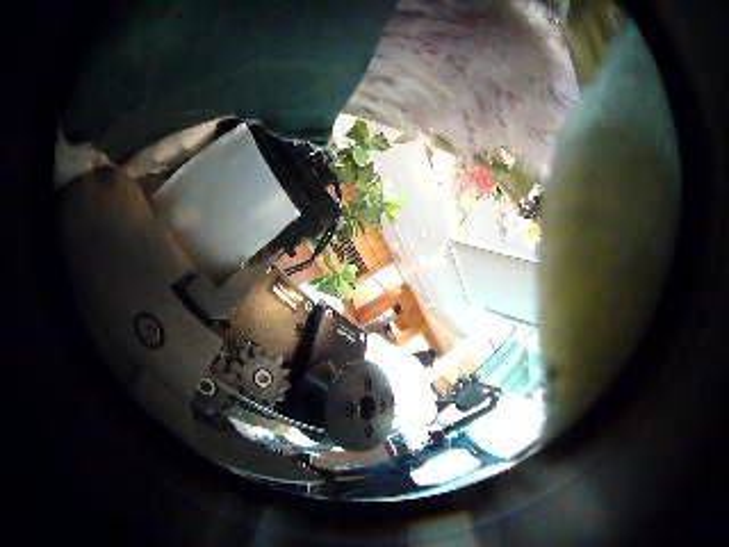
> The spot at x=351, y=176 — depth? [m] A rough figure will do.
~1.7 m
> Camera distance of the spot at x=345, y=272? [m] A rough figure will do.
~2.1 m
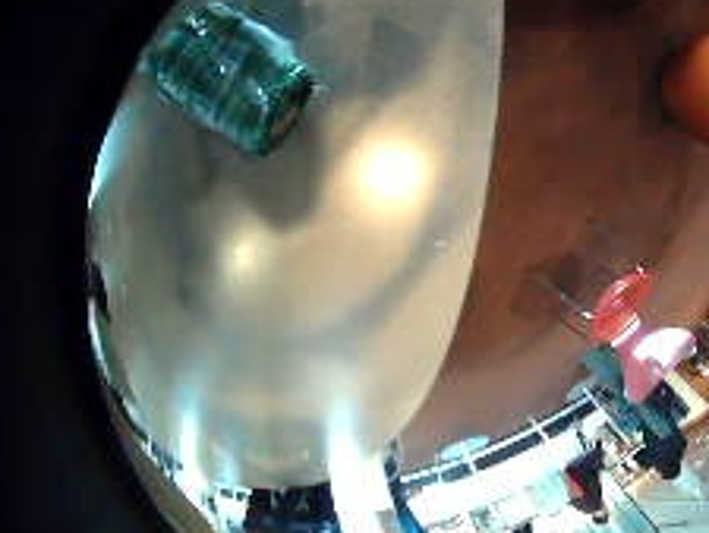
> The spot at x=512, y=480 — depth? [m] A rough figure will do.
~1.9 m
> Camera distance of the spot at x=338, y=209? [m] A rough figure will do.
~0.1 m
